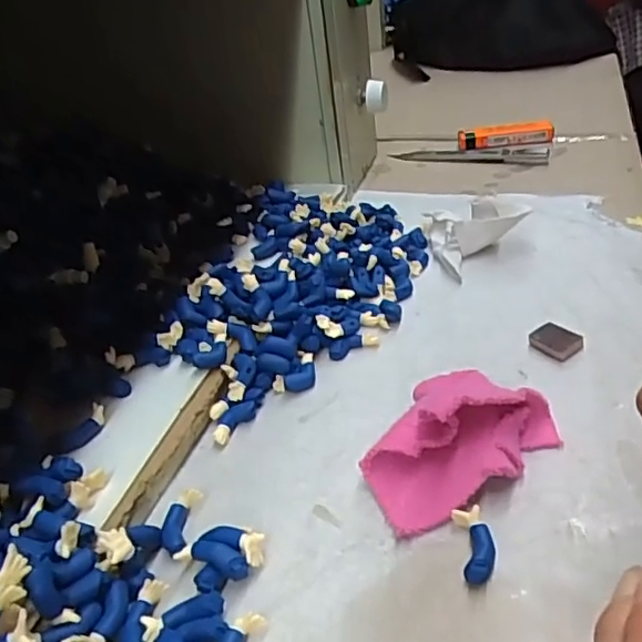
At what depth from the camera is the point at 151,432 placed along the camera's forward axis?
0.302 meters

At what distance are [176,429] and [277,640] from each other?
0.108 m

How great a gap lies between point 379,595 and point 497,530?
0.054 meters

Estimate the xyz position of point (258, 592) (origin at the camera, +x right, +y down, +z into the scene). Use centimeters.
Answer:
(-2.3, 10.2, 24.7)

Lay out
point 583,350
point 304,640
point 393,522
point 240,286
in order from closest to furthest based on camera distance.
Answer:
point 304,640 → point 393,522 → point 583,350 → point 240,286

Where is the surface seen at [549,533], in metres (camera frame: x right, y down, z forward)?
(0.088, 0.082, 0.253)

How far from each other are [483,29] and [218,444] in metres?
0.708

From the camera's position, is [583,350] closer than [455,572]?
No

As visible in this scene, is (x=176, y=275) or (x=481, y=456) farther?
(x=176, y=275)

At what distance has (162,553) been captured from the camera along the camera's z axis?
10.34 inches

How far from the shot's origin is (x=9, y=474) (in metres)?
0.266

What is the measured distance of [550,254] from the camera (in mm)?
418

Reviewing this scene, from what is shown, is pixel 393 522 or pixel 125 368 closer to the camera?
pixel 393 522

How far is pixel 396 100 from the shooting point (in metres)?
0.784

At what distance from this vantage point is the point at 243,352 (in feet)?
1.136

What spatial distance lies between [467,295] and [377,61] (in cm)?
58.4

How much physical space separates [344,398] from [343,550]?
0.288 feet

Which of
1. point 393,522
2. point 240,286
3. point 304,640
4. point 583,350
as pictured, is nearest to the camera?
point 304,640

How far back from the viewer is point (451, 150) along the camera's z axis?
22.88 inches

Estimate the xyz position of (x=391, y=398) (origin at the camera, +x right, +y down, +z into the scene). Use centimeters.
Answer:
(3.5, 3.8, 32.4)

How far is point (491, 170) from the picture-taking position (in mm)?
539

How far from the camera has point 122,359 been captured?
34.2 cm

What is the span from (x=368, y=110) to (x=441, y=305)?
0.218 m
